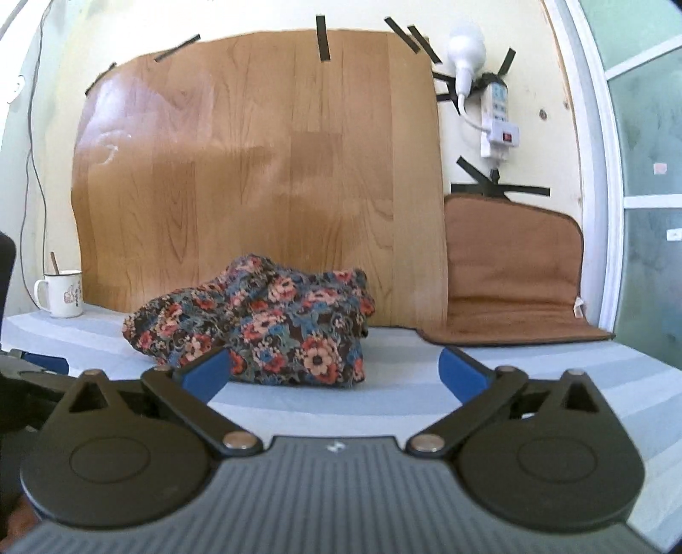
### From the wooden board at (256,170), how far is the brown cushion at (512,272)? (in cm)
Roughly 53.8 centimeters.

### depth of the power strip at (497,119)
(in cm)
Depth: 53.9 centimeters.

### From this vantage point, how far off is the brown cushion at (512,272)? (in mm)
566 millimeters.

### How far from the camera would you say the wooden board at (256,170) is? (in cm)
It's roughly 57.2 centimeters from the lens.

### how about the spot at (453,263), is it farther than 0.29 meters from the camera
yes

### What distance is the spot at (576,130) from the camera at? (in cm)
Roughly 52.9 centimeters.

